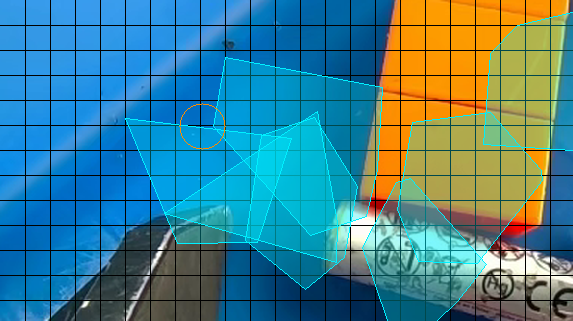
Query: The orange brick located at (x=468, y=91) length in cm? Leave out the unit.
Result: 3.1
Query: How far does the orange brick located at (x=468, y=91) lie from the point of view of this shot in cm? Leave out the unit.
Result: 10.2
